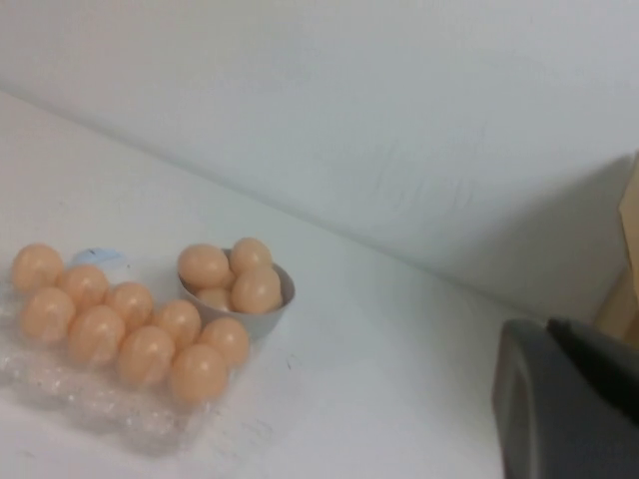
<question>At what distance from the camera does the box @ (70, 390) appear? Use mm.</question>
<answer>466 mm.</answer>
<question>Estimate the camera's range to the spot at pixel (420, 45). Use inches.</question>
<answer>27.1 in.</answer>
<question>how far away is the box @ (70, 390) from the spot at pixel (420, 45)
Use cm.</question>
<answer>51.1 cm.</answer>
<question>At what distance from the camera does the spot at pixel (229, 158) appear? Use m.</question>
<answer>0.839 m.</answer>
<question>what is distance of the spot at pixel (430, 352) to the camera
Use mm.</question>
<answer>641 mm.</answer>
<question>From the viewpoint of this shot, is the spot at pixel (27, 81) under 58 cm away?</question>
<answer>Nope.</answer>
